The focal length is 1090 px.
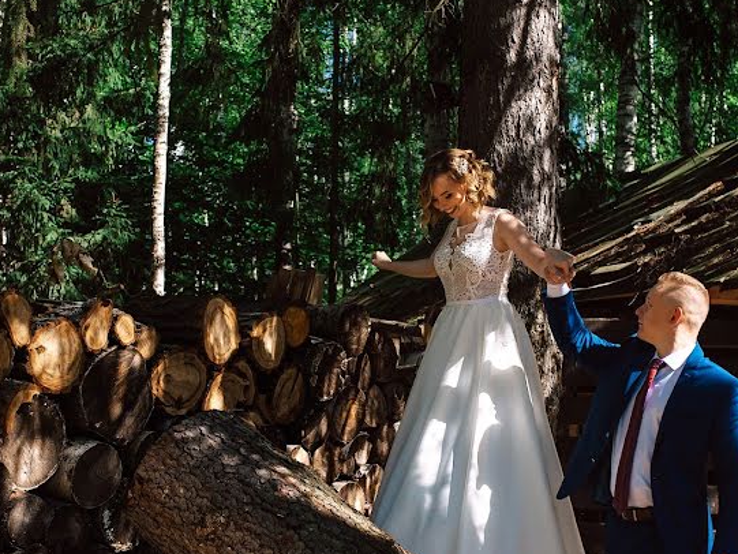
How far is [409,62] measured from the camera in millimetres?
8048

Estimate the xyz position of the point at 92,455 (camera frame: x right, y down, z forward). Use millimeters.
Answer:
(-1181, 760, 4600)

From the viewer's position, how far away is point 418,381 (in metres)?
5.04

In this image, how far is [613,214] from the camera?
10.5 metres

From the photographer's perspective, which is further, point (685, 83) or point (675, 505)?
point (685, 83)

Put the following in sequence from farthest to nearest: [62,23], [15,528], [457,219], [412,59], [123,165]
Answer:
[123,165] > [62,23] > [412,59] > [457,219] > [15,528]

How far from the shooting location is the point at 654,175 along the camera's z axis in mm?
12079

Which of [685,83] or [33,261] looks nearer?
[685,83]

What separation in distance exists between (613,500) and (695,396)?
0.48 m

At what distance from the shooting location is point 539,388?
197 inches

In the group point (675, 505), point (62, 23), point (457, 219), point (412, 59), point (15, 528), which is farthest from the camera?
point (62, 23)

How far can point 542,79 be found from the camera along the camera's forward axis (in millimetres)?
5980

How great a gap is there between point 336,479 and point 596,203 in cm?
339

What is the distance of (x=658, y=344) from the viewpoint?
385cm

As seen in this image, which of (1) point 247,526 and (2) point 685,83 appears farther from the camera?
(2) point 685,83

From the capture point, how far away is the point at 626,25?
7639mm

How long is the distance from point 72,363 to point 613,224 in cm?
649

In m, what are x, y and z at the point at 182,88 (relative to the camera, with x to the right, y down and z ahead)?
(-1.74, -1.76, 10.14)

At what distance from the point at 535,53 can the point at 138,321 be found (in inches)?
101

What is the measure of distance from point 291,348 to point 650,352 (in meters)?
2.43

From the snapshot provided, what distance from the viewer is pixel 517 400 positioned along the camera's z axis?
4.84 m

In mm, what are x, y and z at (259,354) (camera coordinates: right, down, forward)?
(-561, 396, 5589)

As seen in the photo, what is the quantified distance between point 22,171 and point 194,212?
21.8 ft
